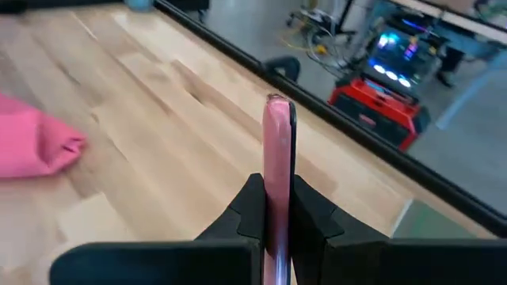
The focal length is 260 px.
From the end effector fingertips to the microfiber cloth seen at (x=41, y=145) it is 27.4 cm.
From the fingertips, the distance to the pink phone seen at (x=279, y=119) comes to 4.5 cm.
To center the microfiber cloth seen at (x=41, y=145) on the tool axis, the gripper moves 22.7 cm left and 3.9 cm down.
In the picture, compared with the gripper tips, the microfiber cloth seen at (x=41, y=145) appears higher.
